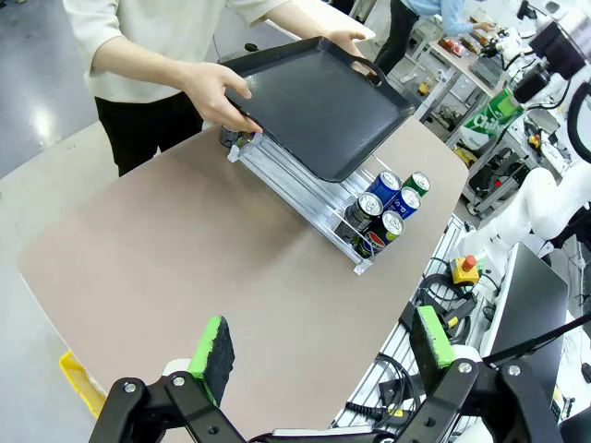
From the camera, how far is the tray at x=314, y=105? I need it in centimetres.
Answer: 61.1 cm
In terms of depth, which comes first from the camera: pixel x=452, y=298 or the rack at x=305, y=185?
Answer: The rack at x=305, y=185
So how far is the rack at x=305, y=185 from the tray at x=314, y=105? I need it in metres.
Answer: 0.191 m
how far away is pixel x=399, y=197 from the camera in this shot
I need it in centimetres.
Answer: 63.7 cm
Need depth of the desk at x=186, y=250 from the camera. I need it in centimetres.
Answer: 57.2 cm
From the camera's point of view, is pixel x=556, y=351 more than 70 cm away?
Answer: Yes
